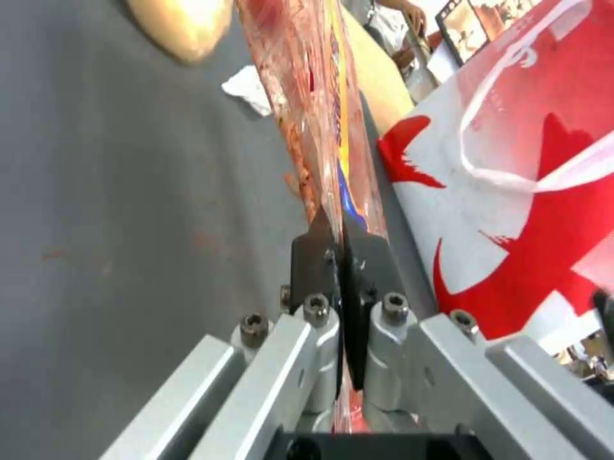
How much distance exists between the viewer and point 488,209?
0.340 metres

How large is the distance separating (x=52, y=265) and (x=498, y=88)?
40.3 cm

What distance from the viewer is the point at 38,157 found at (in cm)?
14.7

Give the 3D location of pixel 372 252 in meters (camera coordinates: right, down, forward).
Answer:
(0.025, 0.007, 0.118)

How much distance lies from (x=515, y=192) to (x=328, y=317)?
309 mm

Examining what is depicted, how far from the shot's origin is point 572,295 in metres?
0.290

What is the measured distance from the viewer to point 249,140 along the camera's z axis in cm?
26.6

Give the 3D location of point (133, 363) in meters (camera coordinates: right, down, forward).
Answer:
(-0.080, 0.047, 0.142)

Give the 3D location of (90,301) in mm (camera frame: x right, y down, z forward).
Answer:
(-99, 25, 140)

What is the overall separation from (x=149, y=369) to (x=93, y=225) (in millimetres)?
60

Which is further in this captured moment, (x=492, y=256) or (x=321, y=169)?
(x=492, y=256)

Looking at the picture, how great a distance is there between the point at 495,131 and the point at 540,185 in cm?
6.3

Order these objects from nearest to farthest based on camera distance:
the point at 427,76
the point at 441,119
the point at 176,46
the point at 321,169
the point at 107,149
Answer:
the point at 321,169, the point at 107,149, the point at 176,46, the point at 441,119, the point at 427,76

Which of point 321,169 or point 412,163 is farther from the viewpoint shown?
point 412,163

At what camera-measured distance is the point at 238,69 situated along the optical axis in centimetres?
29.7

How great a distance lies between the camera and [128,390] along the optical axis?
0.138m

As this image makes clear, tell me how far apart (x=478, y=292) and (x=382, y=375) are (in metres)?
0.297

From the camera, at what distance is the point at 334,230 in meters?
0.126

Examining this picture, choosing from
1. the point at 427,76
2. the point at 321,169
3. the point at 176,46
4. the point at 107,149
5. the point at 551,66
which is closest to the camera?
the point at 321,169

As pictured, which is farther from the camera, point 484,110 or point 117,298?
point 484,110

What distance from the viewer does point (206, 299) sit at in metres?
0.181

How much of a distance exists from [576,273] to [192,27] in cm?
36.8

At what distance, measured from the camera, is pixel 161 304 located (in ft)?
0.531
